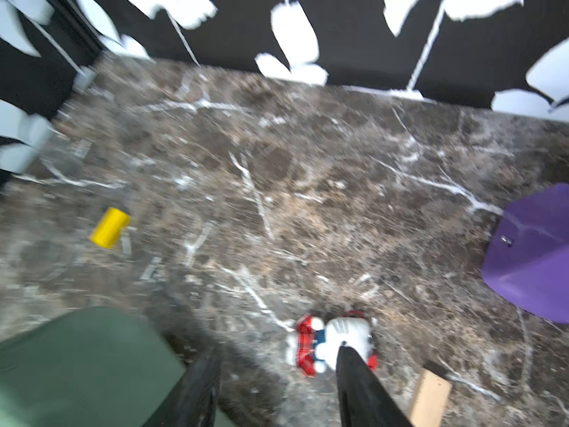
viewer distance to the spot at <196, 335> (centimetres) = 31
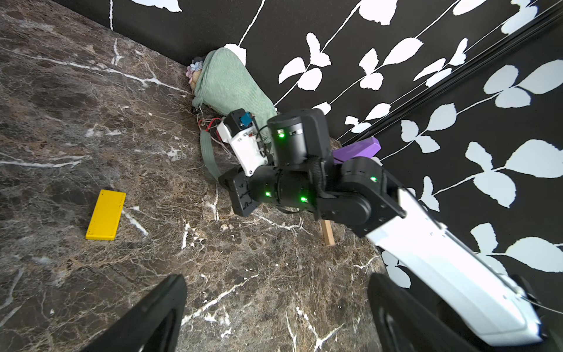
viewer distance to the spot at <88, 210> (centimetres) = 26
